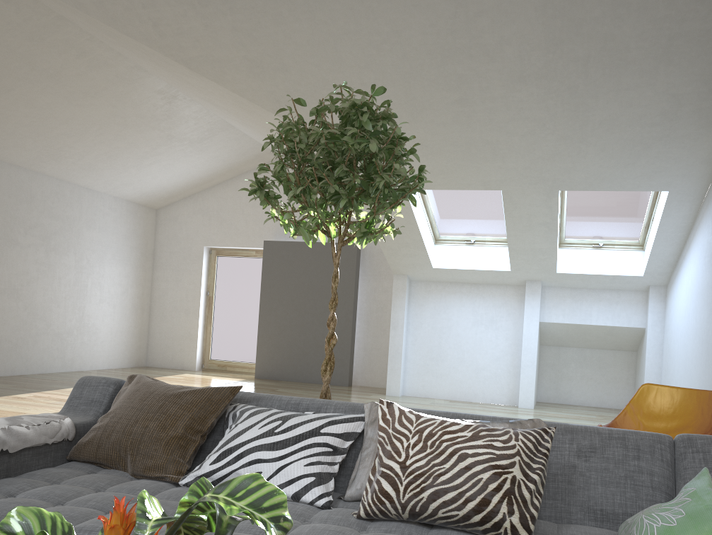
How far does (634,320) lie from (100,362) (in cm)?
804

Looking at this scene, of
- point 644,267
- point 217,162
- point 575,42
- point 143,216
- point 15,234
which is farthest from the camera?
point 143,216

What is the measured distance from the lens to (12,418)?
2.24 metres

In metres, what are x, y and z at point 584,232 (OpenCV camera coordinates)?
(2.85, -0.44, 7.74)

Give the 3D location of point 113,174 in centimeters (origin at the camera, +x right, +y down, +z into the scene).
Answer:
(-357, -136, 971)

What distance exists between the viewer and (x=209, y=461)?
6.70 ft

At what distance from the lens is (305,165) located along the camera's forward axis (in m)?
2.73

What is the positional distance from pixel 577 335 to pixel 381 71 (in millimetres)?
4961

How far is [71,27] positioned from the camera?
21.3ft

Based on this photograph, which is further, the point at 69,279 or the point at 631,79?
the point at 69,279

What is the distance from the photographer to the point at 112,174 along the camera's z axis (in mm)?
9710

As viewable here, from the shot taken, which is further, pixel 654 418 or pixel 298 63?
pixel 298 63

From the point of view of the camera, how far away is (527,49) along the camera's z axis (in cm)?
492

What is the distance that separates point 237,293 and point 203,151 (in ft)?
8.30

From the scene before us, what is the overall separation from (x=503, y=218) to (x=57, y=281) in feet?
20.9

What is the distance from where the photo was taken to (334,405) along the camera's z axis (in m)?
2.30

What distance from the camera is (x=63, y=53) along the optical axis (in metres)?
6.83

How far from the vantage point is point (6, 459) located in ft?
6.88

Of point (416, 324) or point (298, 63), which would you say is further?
point (416, 324)

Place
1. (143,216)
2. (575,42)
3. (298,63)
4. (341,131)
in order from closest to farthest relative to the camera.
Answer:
(341,131) < (575,42) < (298,63) < (143,216)

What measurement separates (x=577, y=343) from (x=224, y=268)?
6.06 meters

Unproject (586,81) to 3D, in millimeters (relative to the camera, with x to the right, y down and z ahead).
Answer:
(1854, -1495, 5070)

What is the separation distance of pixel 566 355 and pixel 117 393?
7.62m
